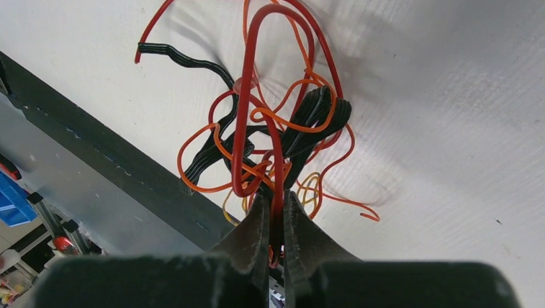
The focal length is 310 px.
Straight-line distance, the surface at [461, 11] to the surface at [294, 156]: 9.6 centimeters.
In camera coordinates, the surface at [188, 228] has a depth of 42.1 centimeters.
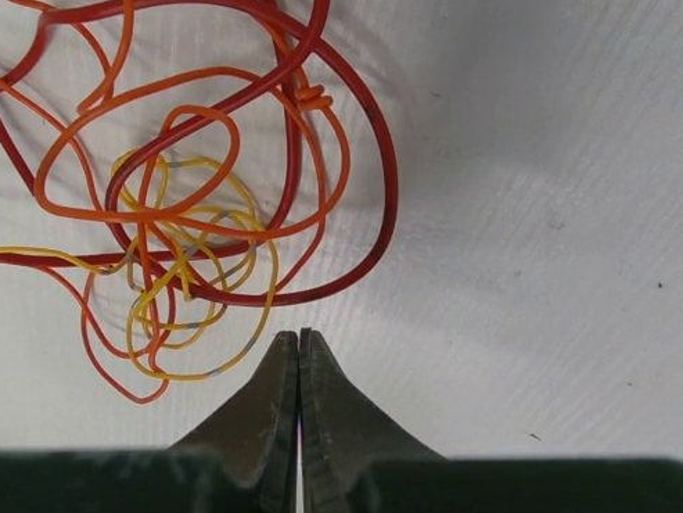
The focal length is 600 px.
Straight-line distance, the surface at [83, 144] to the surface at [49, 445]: 19.8 centimeters.
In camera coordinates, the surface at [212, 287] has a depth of 17.2 centimeters.
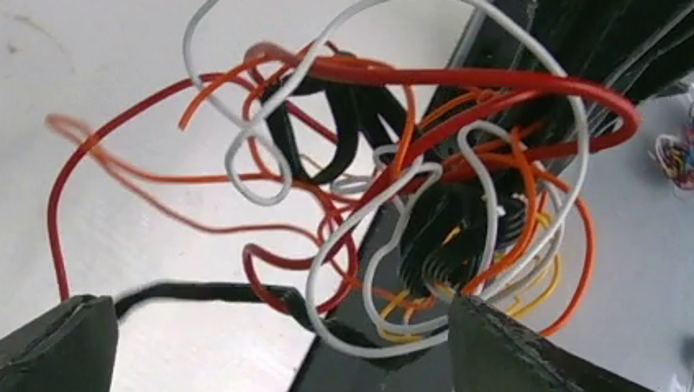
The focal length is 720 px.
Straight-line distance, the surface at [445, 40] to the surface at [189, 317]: 30.0 centimeters.
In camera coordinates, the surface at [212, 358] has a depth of 37.5 centimeters.
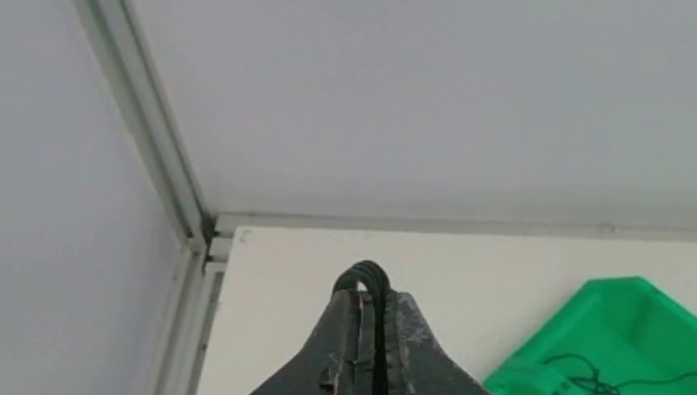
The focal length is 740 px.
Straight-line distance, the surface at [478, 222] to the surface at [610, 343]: 17.4 centimeters.
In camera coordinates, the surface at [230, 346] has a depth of 65.3 centimeters.
